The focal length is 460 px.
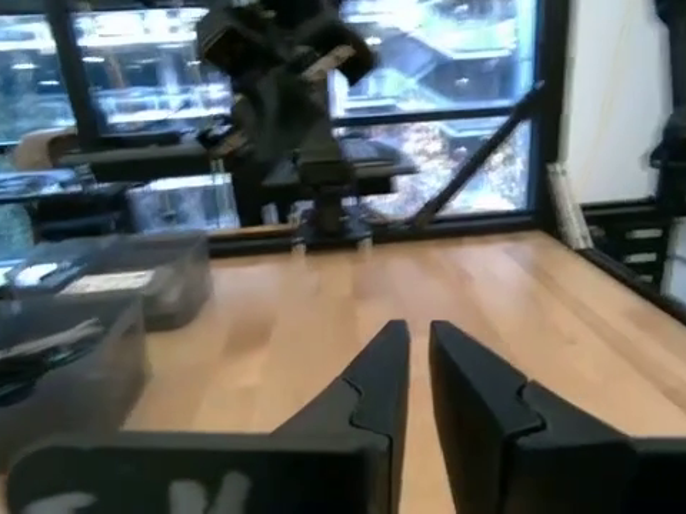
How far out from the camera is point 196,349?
1.696ft

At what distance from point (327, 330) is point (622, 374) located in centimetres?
30.1

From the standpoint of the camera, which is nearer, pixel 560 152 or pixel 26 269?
pixel 26 269

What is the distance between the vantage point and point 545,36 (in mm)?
680

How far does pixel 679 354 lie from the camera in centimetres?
41.7

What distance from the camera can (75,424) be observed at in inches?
13.71

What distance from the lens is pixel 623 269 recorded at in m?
0.606

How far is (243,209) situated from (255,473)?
1.154 m

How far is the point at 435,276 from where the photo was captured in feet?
2.162

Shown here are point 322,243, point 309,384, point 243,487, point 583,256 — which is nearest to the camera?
point 243,487

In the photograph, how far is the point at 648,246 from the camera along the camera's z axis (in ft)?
2.529

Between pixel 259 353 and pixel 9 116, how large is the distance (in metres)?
2.463

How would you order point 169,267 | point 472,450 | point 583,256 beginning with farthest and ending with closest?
point 583,256
point 169,267
point 472,450

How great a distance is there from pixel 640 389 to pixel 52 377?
1.501 feet

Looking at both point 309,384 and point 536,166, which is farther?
point 536,166

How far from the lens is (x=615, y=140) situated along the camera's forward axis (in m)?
0.815

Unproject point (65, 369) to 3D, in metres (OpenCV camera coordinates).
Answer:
(-0.191, 0.077, 0.330)

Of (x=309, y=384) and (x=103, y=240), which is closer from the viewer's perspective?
(x=309, y=384)

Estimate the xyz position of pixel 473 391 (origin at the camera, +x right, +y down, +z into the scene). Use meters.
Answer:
(0.021, 0.021, 0.071)

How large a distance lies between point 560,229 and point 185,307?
23.51 inches

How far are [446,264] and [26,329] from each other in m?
0.524

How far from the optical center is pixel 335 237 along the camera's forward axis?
2.569 feet

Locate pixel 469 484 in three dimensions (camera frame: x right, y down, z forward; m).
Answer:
(0.021, 0.038, 0.075)
